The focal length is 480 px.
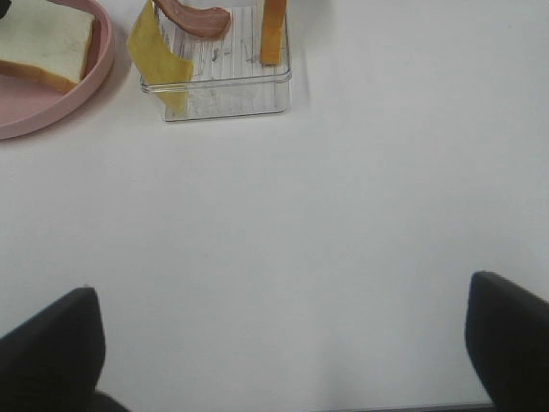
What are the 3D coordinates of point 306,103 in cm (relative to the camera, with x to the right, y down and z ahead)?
(3.0, -9.6, 44.6)

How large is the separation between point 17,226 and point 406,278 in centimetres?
30.9

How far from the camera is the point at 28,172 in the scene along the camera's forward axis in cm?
42.5

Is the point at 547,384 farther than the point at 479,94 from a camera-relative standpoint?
No

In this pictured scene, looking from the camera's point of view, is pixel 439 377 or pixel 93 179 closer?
pixel 439 377

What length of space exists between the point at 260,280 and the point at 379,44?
0.280m

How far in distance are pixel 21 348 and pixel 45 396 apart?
0.48 inches

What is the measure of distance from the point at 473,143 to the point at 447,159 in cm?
2.9

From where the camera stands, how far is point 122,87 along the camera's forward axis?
1.567 ft

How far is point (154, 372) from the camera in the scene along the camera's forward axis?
32.3cm

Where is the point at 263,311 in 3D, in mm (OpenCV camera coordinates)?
(-7, 74, 339)

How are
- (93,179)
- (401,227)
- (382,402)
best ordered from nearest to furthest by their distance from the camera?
1. (382,402)
2. (401,227)
3. (93,179)

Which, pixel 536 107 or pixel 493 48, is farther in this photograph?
pixel 493 48

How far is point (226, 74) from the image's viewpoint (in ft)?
1.566

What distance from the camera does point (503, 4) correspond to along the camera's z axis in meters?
0.502

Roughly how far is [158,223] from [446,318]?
8.87 inches

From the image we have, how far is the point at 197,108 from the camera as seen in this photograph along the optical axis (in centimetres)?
43.5

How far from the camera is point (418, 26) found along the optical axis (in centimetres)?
49.4

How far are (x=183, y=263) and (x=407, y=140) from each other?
8.45 inches

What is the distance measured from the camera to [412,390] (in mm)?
304

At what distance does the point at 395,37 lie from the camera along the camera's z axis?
0.486m

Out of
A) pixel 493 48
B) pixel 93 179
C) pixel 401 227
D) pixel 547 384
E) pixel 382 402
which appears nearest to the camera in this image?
pixel 547 384

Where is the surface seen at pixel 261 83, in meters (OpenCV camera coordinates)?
(-0.012, -0.105, 0.407)
